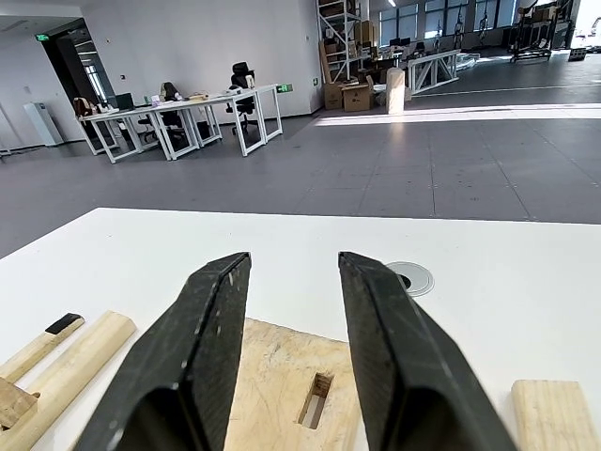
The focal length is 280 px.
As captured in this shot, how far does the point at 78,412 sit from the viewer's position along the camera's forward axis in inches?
9.11

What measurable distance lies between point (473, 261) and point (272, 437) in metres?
0.27

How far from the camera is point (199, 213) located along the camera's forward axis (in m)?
0.54

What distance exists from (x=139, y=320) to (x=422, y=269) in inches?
12.52

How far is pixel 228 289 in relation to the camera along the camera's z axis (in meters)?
0.07

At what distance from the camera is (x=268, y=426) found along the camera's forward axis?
17.7cm

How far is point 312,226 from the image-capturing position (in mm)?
428

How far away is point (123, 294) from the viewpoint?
37.0 cm

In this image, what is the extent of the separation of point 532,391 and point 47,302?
0.52 metres

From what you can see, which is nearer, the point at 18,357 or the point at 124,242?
the point at 18,357

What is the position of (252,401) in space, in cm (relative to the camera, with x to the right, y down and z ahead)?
(-3.0, 10.6, 19.2)

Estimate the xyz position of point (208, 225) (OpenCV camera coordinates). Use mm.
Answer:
(-153, -33, 492)

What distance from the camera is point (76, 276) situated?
0.43 metres

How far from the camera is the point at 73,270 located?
44.4cm

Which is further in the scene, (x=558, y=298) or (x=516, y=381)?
(x=558, y=298)

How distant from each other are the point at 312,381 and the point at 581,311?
23.5 cm

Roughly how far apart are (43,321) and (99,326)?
12.9 centimetres

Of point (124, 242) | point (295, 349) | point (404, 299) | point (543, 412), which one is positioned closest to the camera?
point (404, 299)

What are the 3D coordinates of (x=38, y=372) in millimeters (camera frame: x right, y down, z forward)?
(-254, 126, 277)

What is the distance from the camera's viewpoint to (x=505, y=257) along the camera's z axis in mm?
306

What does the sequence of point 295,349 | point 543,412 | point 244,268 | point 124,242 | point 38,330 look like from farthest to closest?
point 124,242 → point 38,330 → point 295,349 → point 543,412 → point 244,268

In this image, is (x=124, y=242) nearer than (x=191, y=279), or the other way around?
(x=191, y=279)

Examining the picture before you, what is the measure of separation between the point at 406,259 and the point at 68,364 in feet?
1.14
